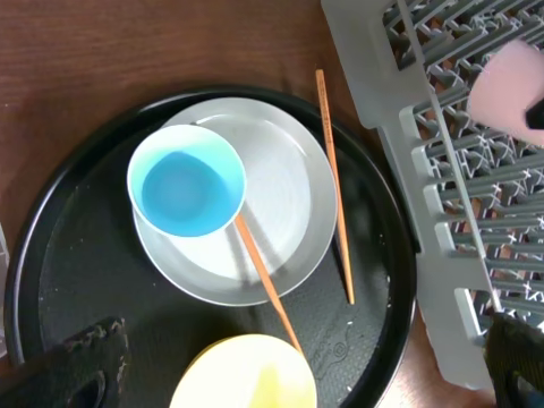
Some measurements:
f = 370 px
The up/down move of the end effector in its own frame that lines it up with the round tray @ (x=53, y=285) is 10.7 cm down.
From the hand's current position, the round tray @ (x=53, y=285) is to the left.
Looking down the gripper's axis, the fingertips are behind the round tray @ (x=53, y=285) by 15.3 cm.
